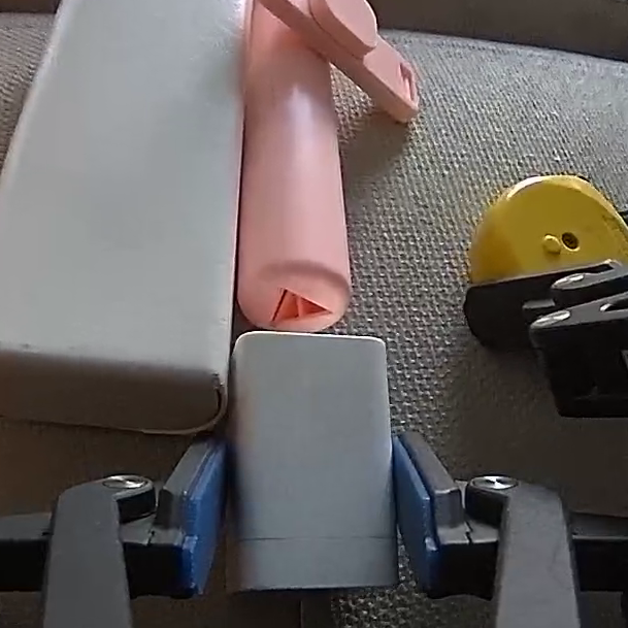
When painting this scene from back to front, would the white charger block seen at (312, 511) be painted before the yellow tape measure?
No.
If the camera faces along -z, as in OpenGL, which would have the smaller z coordinate, the yellow tape measure or the white charger block seen at (312, 511)?
The yellow tape measure.
Suppose a robot labels objects in order along a horizontal pass, and the yellow tape measure gets a later label than the white charger block seen at (312, 511). Did it start at the left or right?
Left.
Turning the picture a quarter turn clockwise, is the white charger block seen at (312, 511) then above or below the yellow tape measure?
Above.
